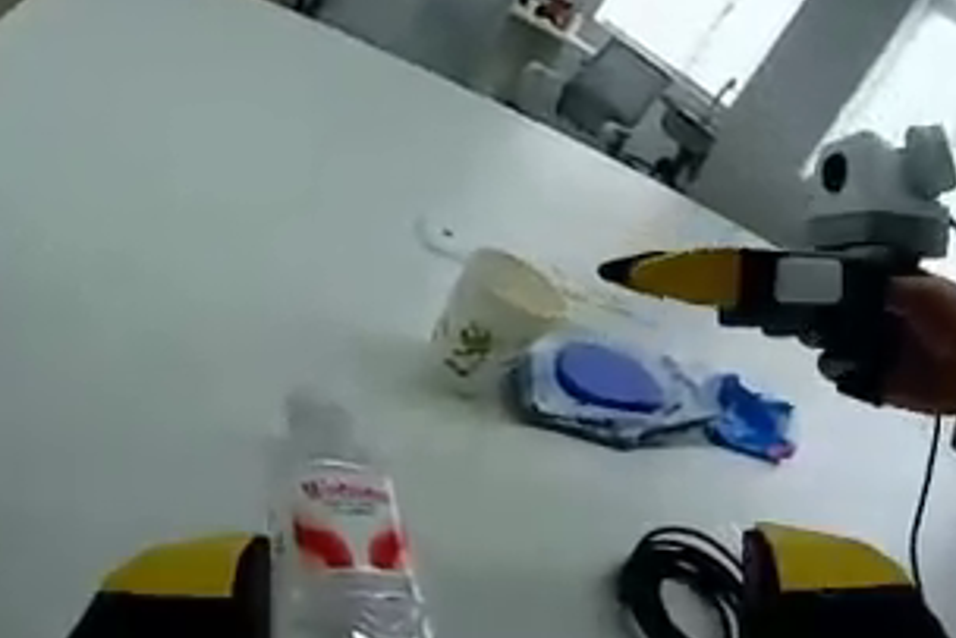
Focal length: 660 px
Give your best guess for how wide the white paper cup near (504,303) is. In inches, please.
Around 2.3 in, I'd say.
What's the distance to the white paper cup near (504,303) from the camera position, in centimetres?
Its depth is about 39.8 cm.
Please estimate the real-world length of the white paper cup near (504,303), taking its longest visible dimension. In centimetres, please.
I'd put the white paper cup near (504,303) at 9.0 cm.
